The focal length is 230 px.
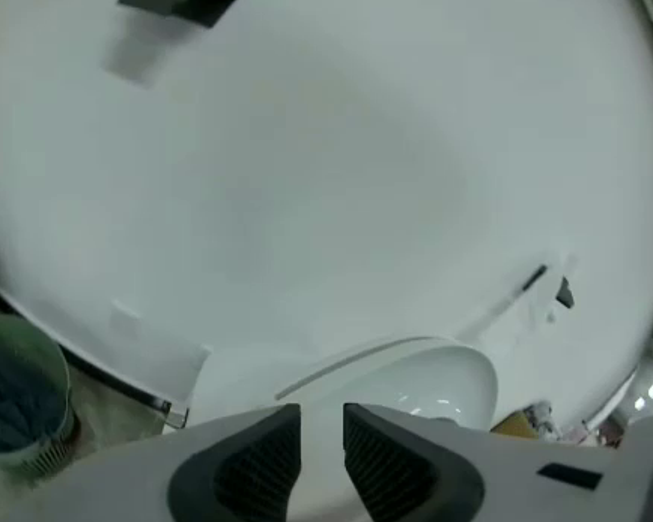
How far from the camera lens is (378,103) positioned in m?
0.371

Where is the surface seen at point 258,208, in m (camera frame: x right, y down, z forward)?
(-0.128, -0.101, 0.420)

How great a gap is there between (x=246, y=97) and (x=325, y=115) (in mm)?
141

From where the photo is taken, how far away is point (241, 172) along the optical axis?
0.394 metres

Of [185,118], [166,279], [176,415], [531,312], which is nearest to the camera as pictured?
[176,415]

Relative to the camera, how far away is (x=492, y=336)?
539mm

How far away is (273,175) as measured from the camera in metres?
0.402

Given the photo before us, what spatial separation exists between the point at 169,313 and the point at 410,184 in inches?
23.95

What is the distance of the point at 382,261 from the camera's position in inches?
19.14

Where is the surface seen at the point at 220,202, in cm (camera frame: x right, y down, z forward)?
(-19.9, -11.5, 40.8)

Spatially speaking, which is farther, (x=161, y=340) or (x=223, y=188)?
(x=161, y=340)

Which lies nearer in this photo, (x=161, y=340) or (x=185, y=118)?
(x=185, y=118)

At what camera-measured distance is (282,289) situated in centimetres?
48.5

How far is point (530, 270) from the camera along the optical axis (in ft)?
1.759

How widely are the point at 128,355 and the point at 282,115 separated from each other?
29.01 inches

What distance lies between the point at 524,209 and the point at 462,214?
194mm

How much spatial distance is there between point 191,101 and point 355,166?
1.048 ft

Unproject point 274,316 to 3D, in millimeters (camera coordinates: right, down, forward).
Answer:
(-121, 128, 506)

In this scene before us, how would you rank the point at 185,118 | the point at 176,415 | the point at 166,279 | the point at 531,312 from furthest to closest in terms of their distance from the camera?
1. the point at 531,312
2. the point at 166,279
3. the point at 185,118
4. the point at 176,415

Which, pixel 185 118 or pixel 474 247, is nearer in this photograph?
pixel 185 118

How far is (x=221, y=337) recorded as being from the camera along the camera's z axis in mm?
512

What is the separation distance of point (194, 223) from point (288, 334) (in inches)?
12.88

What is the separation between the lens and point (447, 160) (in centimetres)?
41.7
